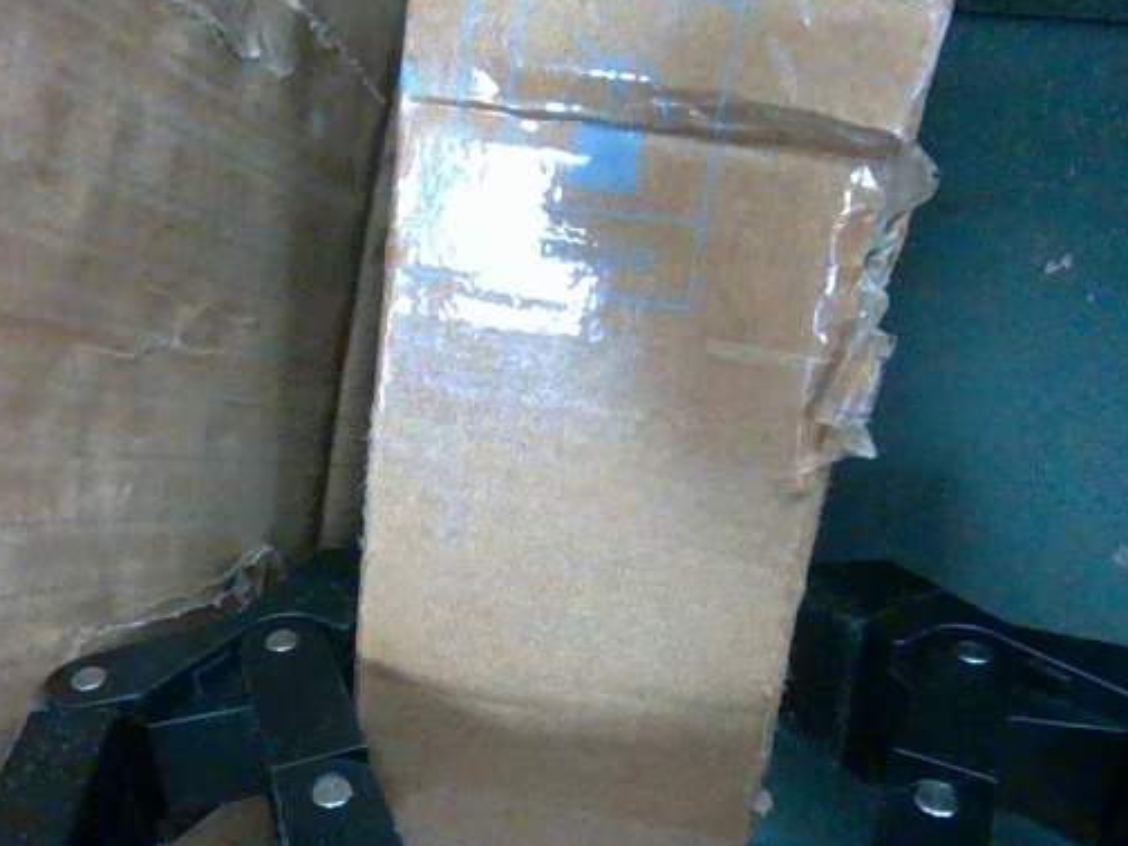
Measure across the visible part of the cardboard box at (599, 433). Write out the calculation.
True span ~ 5.4 cm
Edge pixels: (374, 415), (840, 454)
Span in the image = sqrt((840 - 374)**2 + (454 - 415)**2) = 468 px
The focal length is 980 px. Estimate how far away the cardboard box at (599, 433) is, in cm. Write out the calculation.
Distance = focal length * true span / span in the image = 980 * 5.4 / 468 = 11.3 cm
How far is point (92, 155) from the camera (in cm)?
10.3
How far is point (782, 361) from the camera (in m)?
0.109
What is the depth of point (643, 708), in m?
0.120
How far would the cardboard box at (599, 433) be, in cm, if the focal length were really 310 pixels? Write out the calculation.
Distance = focal length * true span / span in the image = 310 * 5.4 / 468 = 3.6 cm
